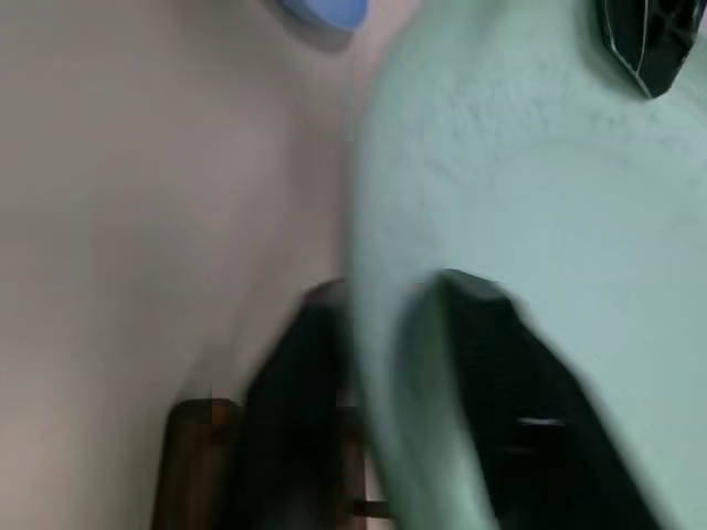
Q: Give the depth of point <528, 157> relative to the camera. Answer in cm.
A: 12.5 cm.
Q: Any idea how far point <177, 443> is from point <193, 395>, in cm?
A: 2.2 cm.
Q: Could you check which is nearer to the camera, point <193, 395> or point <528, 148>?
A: Point <528, 148>.
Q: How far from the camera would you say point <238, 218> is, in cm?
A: 21.8 cm.
